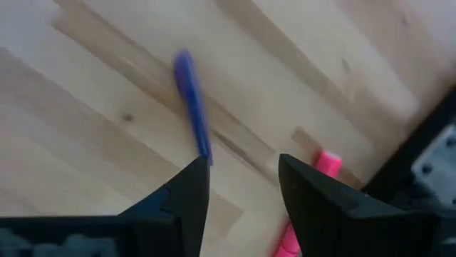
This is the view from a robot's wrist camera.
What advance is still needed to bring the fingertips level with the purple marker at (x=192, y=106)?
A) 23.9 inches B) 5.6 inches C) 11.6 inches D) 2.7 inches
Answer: D
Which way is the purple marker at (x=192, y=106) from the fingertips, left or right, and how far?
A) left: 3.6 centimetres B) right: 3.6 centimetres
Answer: A
